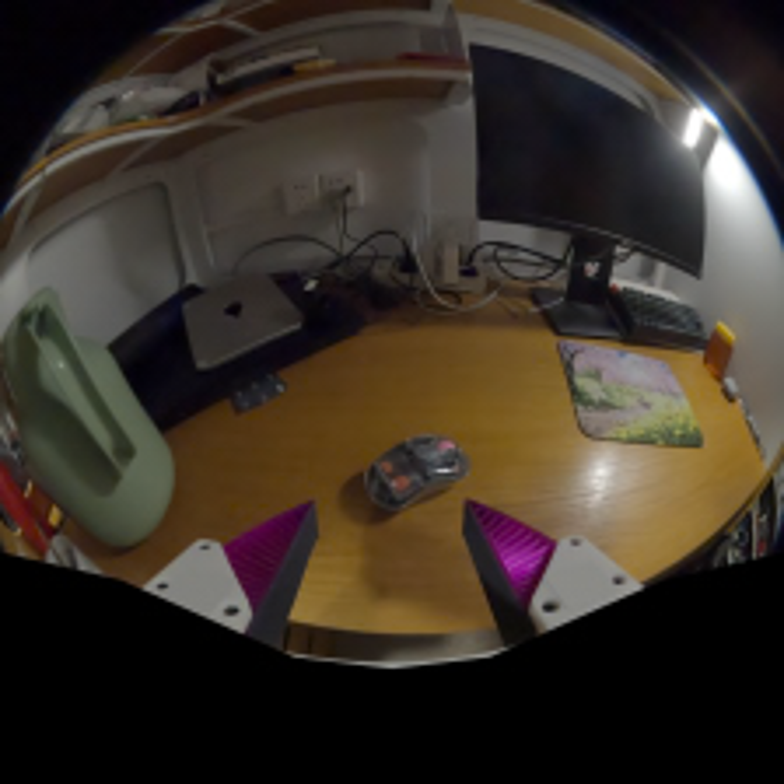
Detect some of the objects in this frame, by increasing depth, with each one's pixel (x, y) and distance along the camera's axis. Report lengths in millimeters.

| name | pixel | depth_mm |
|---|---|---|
| computer mouse | [414, 470] | 263 |
| floral mouse pad | [617, 397] | 352 |
| small black card | [260, 390] | 389 |
| silver laptop | [236, 316] | 453 |
| white wall socket | [351, 180] | 528 |
| white wall socket | [299, 194] | 545 |

